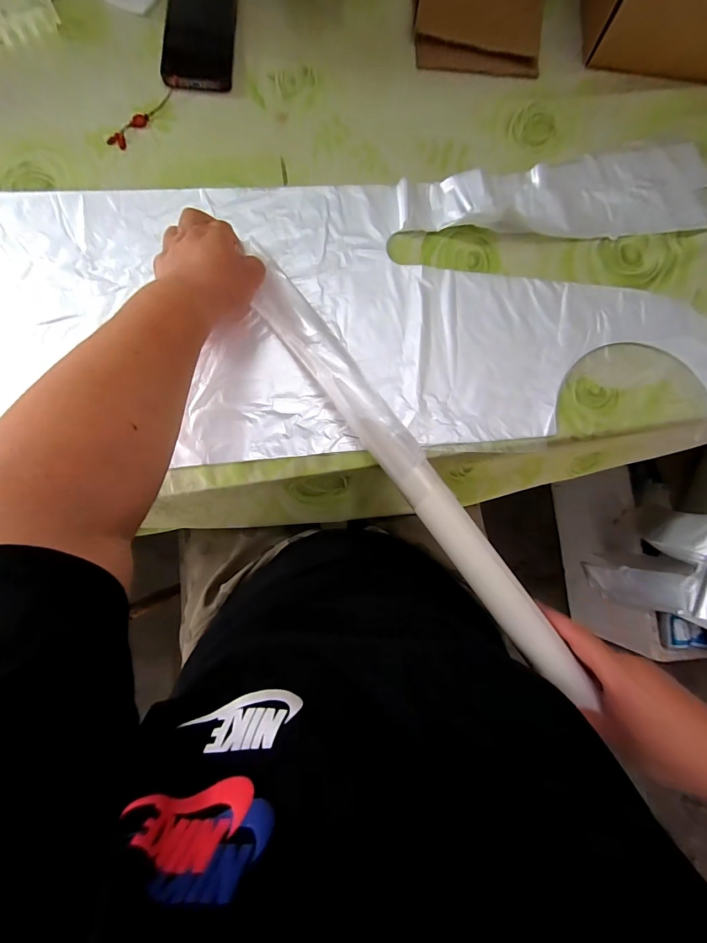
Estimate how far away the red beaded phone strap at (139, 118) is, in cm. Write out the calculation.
Opposite edges: (108, 146), (173, 89)
Actual span ≈ 9.7 cm
Span in pixels = √((173 − 108)² + (146 − 89)²) = 86 px
Focal length ≈ 360 px
Depth = focal length × actual span ÷ span in pixels = 360 × 9.7 ÷ 86 = 40.6 cm
